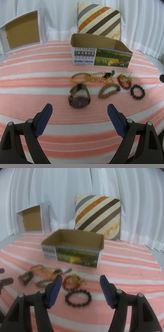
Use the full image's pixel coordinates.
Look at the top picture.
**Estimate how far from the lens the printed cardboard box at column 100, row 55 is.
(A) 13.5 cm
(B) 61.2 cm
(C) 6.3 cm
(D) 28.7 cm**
D

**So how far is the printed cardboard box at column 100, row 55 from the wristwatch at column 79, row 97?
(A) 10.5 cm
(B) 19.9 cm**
B

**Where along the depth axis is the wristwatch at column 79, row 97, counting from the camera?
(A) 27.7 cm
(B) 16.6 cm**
B

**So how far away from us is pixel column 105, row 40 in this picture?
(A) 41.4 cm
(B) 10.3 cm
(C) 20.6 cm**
A

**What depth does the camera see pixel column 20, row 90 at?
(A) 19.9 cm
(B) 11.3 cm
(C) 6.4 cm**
A

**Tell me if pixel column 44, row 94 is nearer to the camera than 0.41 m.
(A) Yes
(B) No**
A

